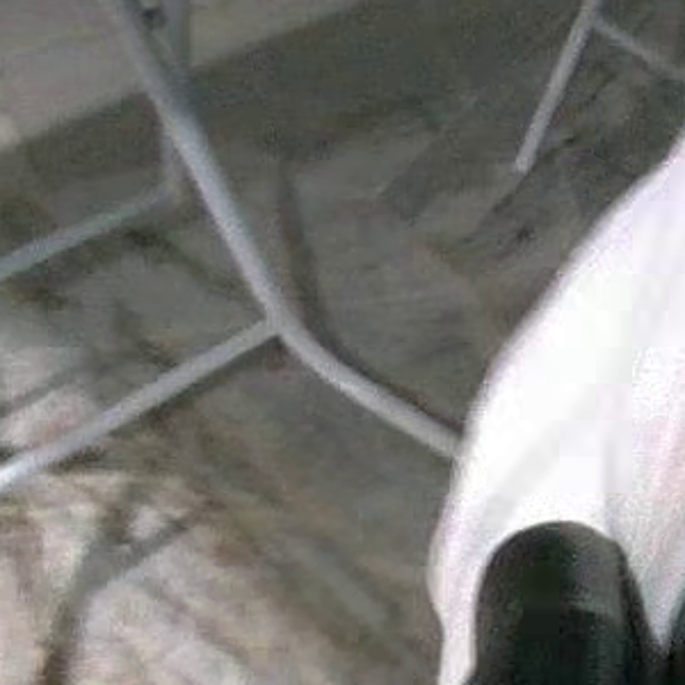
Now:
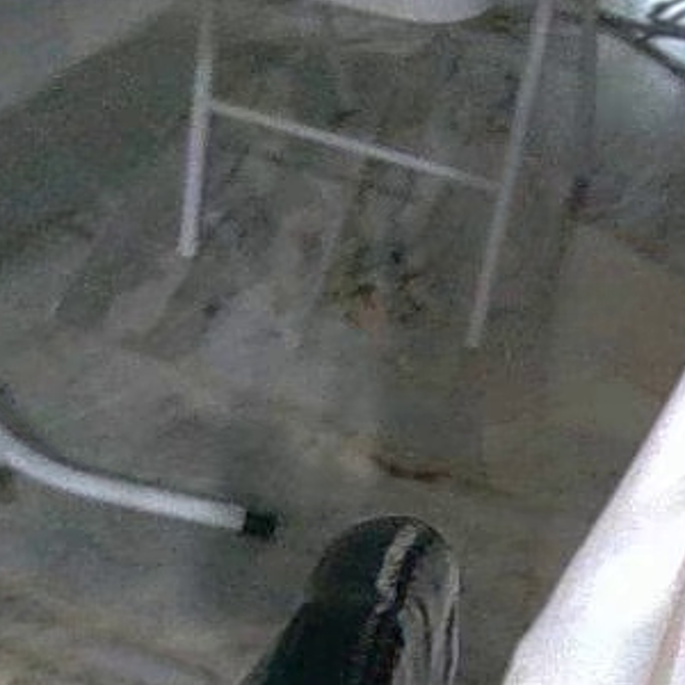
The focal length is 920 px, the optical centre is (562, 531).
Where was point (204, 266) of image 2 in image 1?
[532, 186]
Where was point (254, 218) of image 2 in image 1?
[596, 149]
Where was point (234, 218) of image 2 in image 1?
[577, 144]
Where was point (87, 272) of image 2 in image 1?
[422, 163]
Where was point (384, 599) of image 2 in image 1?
on the gripper
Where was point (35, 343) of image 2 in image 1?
[351, 220]
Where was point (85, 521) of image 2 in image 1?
[335, 412]
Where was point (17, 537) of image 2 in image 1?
[271, 407]
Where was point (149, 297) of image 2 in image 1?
[469, 204]
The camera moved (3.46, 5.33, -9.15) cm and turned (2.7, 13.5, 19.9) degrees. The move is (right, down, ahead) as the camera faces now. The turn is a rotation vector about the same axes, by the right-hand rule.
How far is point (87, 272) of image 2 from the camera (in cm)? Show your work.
In image 1: (422, 163)
Lens distortion: small
Without the rotation = (422, 163) rotated by (-2.7, -13.5, -19.9) degrees = (75, 296)
Disparity in y = 296 - 272 = 24 px
Pixels from centre = 296 - 531 = -235 px
Depth = (focal length * move down - pixels from centre * move ahead) / disparity = (920 * 5.33 - (-235) * (-9.15)) / 24 = (4903.6 - 2150.25) / 24 = 2753.35 / 24 = 114.7 cm
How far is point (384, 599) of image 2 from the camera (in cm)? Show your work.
In image 1: it moves with the camera, so can't triangulate
Depth by eye: about 7.6 cm
